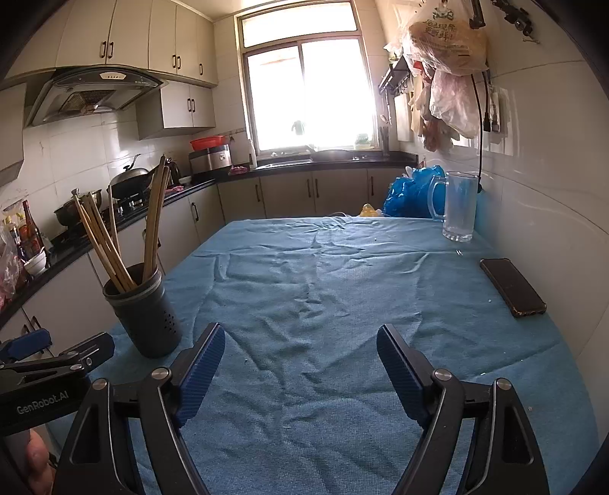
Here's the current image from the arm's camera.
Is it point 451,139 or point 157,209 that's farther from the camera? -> point 451,139
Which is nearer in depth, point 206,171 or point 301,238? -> point 301,238
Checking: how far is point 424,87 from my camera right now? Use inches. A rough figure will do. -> 27 inches
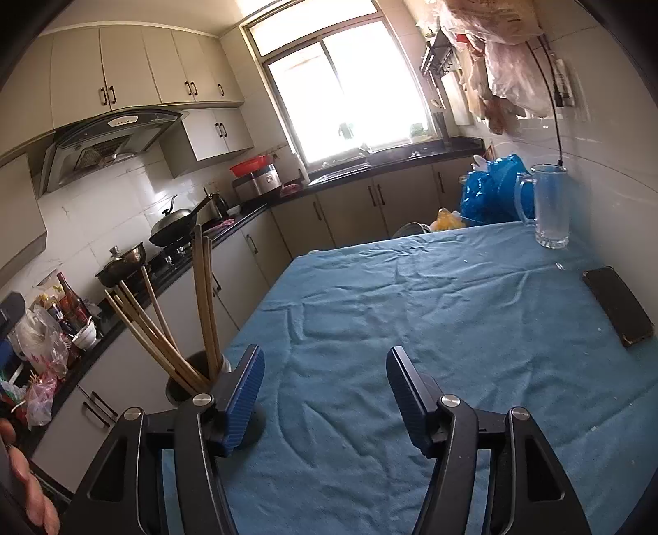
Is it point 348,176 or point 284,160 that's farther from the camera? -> point 284,160
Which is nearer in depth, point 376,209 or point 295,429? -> point 295,429
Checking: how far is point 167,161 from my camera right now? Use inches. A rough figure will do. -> 55 inches
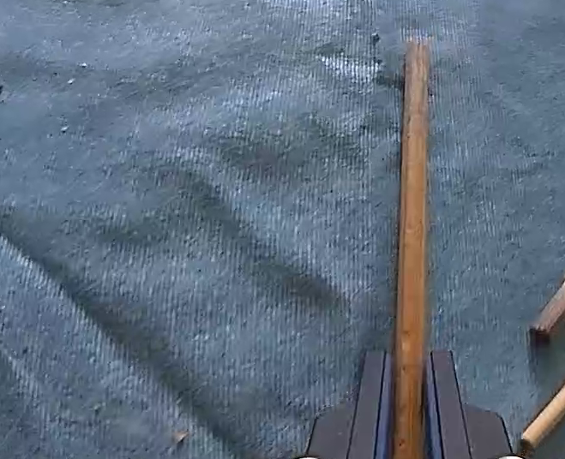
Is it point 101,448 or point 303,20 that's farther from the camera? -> point 303,20
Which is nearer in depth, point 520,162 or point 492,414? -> point 492,414
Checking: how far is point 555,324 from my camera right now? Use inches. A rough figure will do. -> 5 inches
